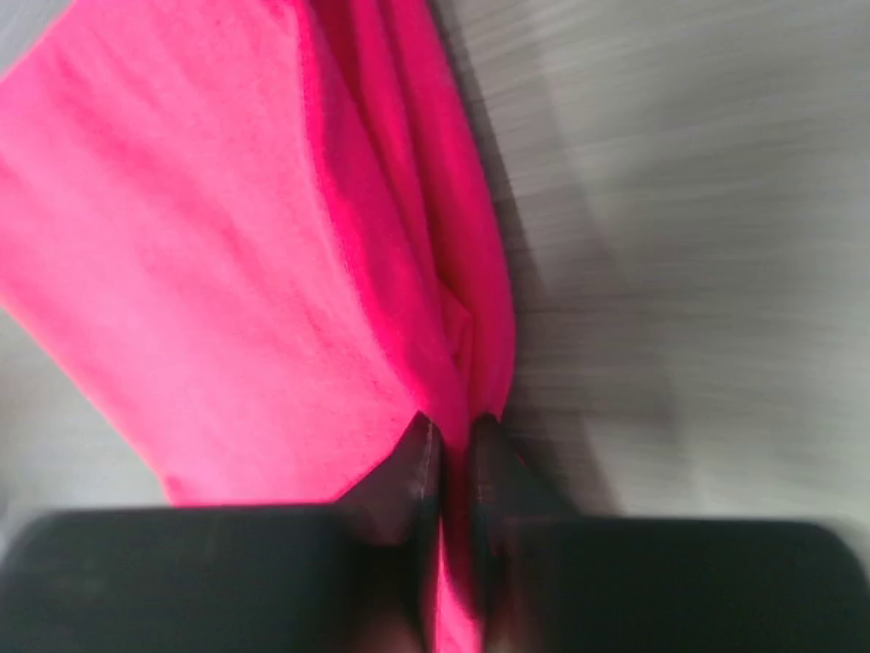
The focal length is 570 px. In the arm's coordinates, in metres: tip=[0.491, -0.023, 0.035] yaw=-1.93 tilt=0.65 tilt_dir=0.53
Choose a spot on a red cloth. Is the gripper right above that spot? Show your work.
Red cloth: at (251, 249)
Where the gripper would land: (490, 389)
Offset right in the picture ~ -0.071 m
Offset up in the picture ~ 0.033 m
Picture right, in the arm's axes = (cos(yaw), sin(yaw)) = (cos(-1.93), sin(-1.93)) = (-0.352, -0.936)
Picture up, in the arm's axes = (-sin(yaw), cos(yaw)) = (0.936, -0.352)
Move = offset right * picture right + offset up * picture up = -0.071 * (-0.352, -0.936) + 0.033 * (0.936, -0.352) = (0.056, 0.055) m
Goal = tip + move = (0.491, -0.023) + (0.056, 0.055) = (0.547, 0.032) m
Distance to move = sqrt(0.056**2 + 0.055**2) = 0.078 m
Lined up (within 0.02 m)? 0.078 >= 0.02, so no
